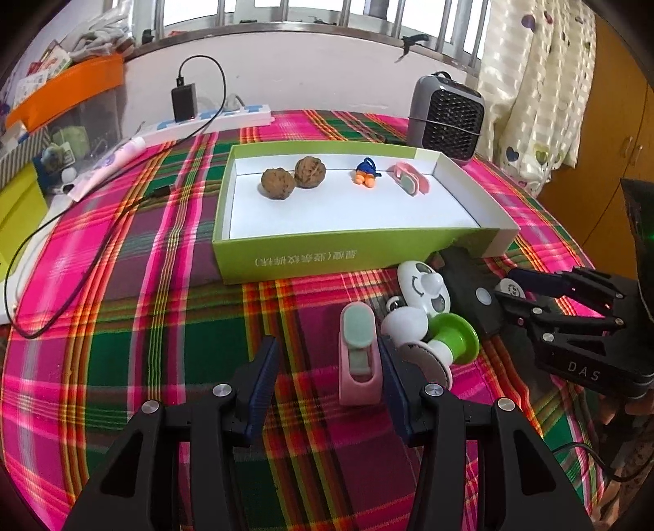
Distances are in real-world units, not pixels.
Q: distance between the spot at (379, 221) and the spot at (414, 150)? About 123 mm.
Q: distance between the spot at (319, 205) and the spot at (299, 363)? About 136 mm.
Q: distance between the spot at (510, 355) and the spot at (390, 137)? About 383 mm.
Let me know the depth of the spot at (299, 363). About 122 mm.
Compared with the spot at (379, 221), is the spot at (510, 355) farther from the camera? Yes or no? No.
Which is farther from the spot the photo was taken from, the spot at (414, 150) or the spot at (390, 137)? The spot at (390, 137).
